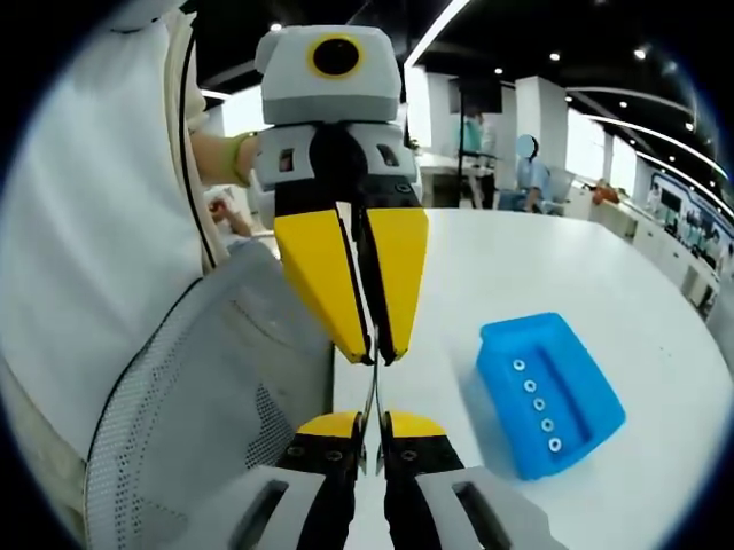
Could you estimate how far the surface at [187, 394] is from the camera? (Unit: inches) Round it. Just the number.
5
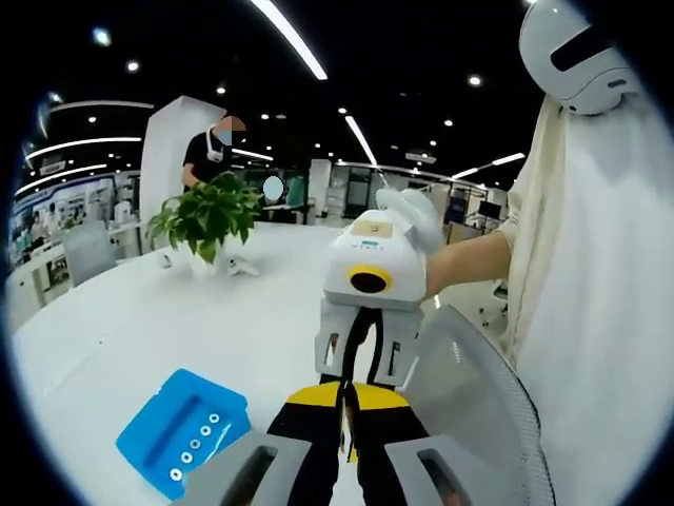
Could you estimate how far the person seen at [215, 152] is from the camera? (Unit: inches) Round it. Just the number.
45
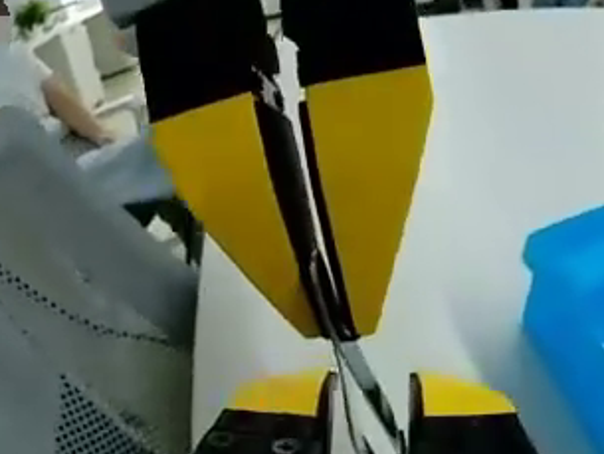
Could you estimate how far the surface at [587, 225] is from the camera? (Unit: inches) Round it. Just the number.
6
